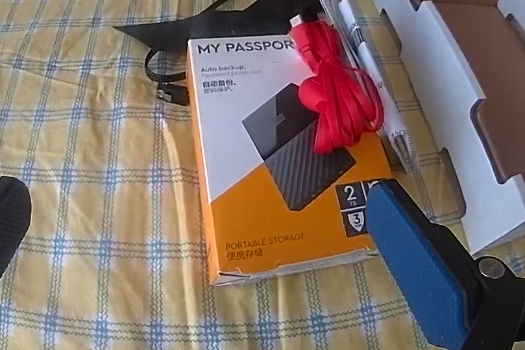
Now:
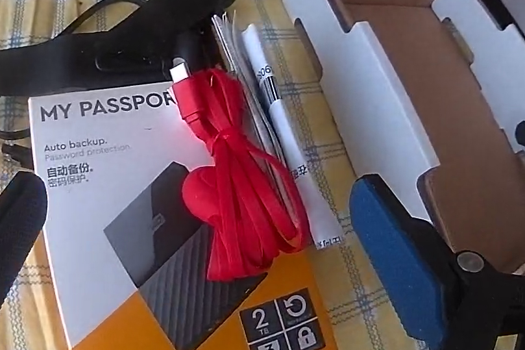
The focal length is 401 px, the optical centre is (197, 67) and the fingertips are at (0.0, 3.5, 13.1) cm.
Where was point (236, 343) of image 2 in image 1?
[332, 209]
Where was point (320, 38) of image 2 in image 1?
[398, 20]
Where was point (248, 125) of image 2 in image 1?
[342, 55]
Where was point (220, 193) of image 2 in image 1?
[325, 91]
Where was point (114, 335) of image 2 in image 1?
[244, 193]
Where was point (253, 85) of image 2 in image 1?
[346, 35]
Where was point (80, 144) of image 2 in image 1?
[227, 68]
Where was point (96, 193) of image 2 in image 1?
[237, 98]
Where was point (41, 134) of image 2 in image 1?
[199, 61]
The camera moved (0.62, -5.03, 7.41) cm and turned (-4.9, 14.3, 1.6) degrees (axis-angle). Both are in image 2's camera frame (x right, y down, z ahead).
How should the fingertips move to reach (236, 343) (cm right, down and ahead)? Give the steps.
Match in image 1: (332, 209)
Lens distortion: too large to triangulate
Estimated depth: about 12.3 cm
Right of the camera: about 1.5 cm
Down from the camera: about 10.2 cm
From the fingertips = (right, down, depth) - fingertips = (1.5, 10.2, 12.3) - (0.0, 3.5, 13.1) = (1.5, 6.7, -0.8) cm
If I closed now, would that point be between the fingertips? no
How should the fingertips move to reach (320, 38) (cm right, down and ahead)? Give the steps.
Match in image 1: (398, 20)
Lens distortion: too large to triangulate
Estimated depth: about 25.2 cm
Right of the camera: about 8.0 cm
Down from the camera: about -1.9 cm
From the fingertips = (right, down, depth) - fingertips = (8.0, -1.9, 25.2) - (0.0, 3.5, 13.1) = (8.0, -5.4, 12.1) cm
If I closed now, would that point be between the fingertips? no
